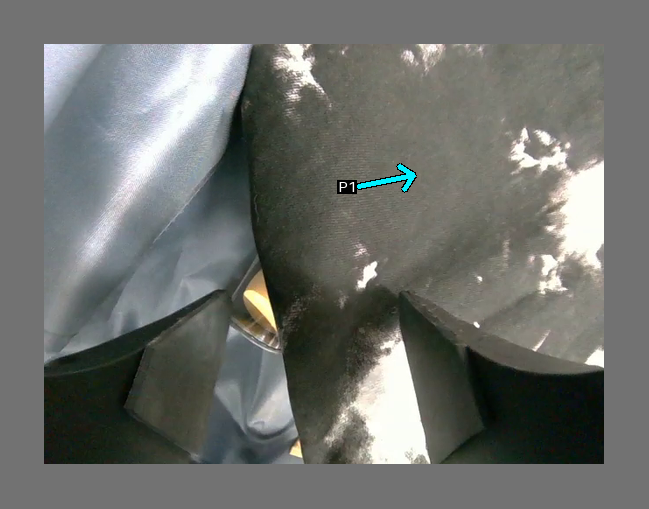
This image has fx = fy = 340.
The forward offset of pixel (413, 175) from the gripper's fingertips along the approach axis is 4 cm.
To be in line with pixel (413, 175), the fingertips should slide 4 cm right.
